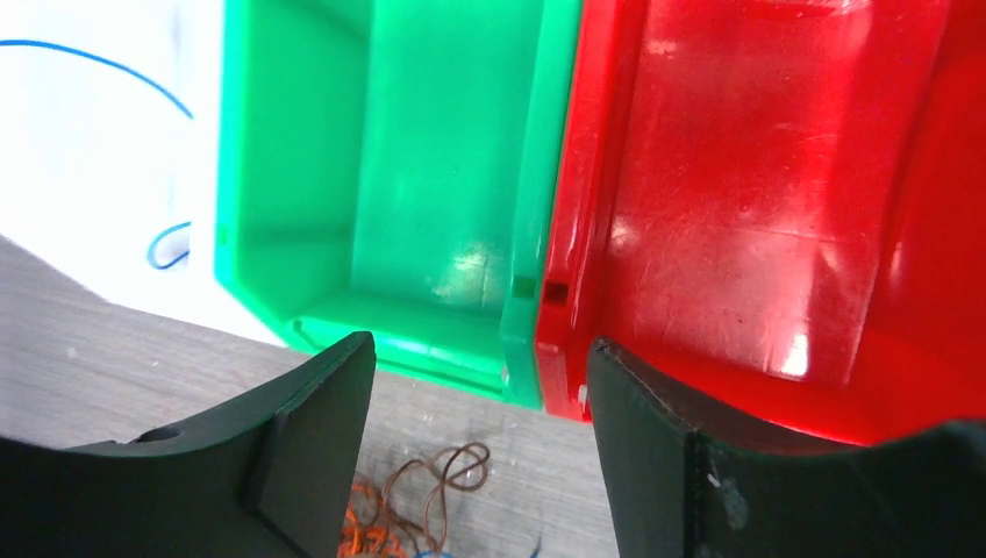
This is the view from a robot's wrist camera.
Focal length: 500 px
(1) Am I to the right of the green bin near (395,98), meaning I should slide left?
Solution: Yes.
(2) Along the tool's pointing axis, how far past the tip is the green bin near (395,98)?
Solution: Approximately 13.6 centimetres.
